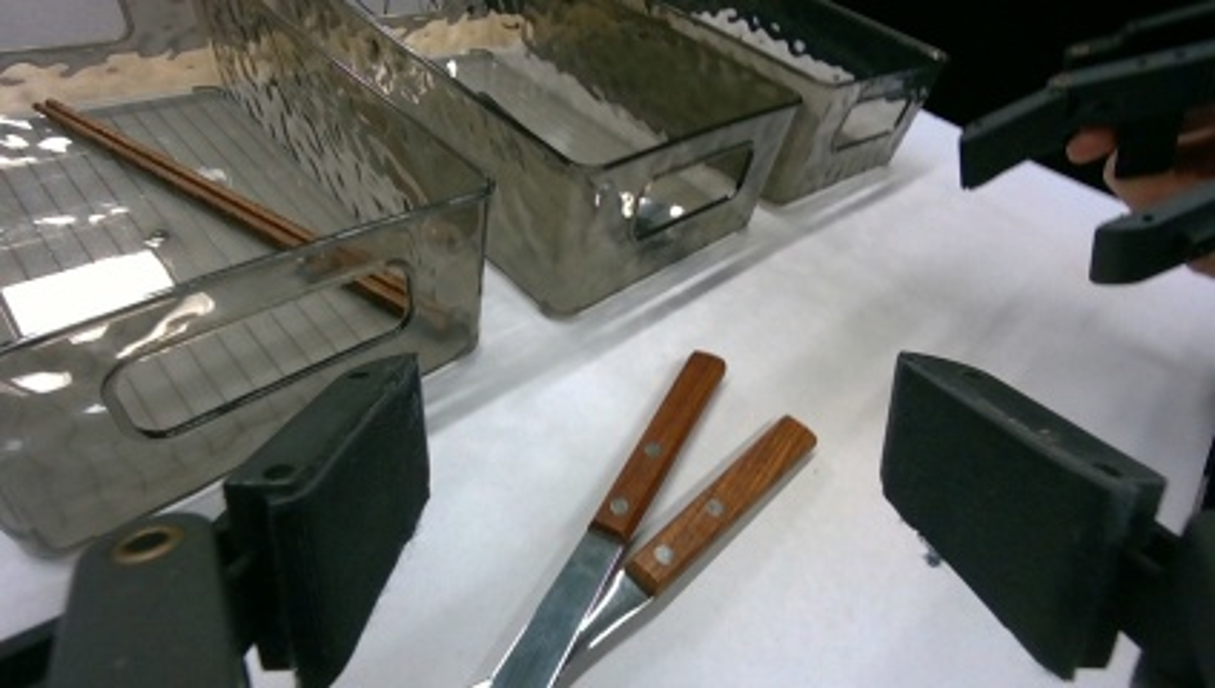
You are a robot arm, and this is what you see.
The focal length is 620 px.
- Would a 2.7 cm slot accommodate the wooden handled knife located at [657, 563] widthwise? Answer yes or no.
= Yes.
